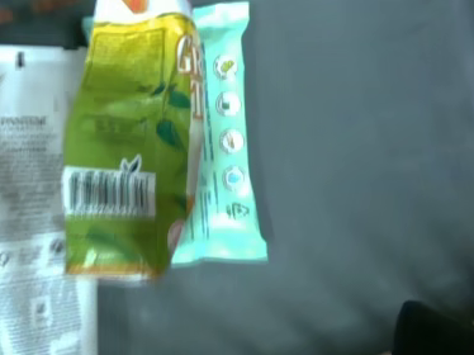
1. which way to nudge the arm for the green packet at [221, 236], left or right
Right.
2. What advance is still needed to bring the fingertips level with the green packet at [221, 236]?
11.0cm.
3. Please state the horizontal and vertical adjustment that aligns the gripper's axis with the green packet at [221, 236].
Right by 2.4cm; down by 5.0cm.
